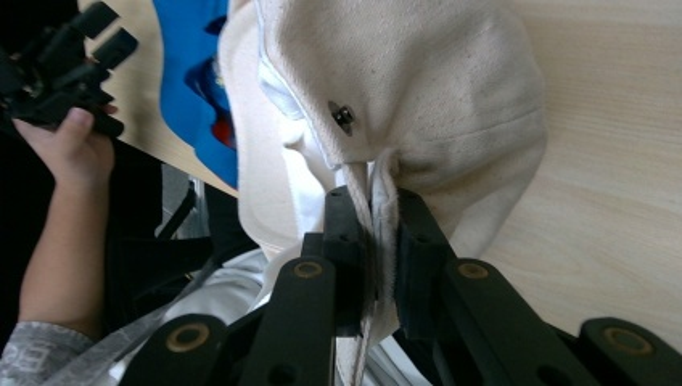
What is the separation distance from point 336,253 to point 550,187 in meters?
0.17

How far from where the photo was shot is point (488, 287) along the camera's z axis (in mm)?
67

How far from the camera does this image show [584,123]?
182 mm

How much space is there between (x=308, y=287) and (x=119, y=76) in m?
0.52

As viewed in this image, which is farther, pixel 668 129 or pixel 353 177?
pixel 668 129

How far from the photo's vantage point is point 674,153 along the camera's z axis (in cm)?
16.5

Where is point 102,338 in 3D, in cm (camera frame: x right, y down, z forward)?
(-32.1, 19.6, 46.8)

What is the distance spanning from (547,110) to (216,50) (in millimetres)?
286

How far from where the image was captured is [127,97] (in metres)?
0.46

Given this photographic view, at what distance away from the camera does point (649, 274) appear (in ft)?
0.60

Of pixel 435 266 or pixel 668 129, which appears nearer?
pixel 435 266

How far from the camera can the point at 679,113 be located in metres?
0.16

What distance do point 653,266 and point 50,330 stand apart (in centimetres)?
58.2

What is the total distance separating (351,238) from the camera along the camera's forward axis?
0.08 meters

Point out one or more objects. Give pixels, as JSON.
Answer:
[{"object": "white hat", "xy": [419, 103]}]

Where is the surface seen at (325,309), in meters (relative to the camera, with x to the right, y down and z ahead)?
(-0.002, 0.020, 0.061)

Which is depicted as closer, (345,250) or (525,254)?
(345,250)

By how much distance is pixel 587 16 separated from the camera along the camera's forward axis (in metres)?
0.17
